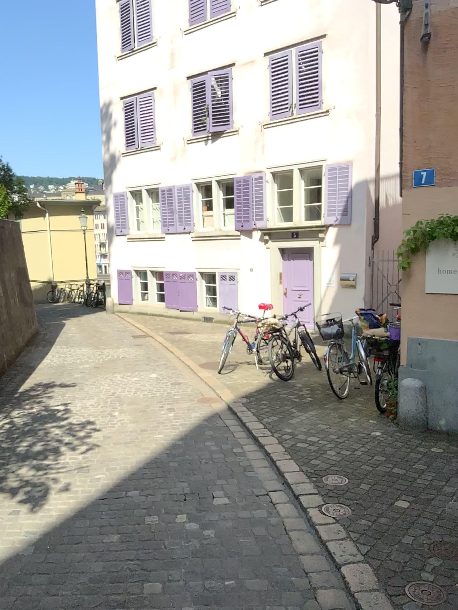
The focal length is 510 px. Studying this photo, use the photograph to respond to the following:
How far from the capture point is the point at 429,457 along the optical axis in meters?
4.20

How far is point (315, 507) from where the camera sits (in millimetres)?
3363

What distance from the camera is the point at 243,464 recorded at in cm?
416

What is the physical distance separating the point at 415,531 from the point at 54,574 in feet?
6.62

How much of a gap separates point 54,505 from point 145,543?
829 mm

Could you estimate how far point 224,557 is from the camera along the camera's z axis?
282 cm

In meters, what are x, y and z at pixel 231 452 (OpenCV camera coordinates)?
(0.01, 1.30, 4.43)

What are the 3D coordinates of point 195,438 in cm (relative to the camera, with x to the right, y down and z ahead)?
(-32, 127, 480)

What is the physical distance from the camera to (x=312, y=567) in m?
2.72

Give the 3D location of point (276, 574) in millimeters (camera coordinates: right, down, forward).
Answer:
(245, 1419, 2670)

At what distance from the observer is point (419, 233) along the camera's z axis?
477 centimetres

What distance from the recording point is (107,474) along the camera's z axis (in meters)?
3.97

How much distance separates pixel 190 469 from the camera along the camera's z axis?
4.07m

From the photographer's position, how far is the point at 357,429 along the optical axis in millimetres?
4953
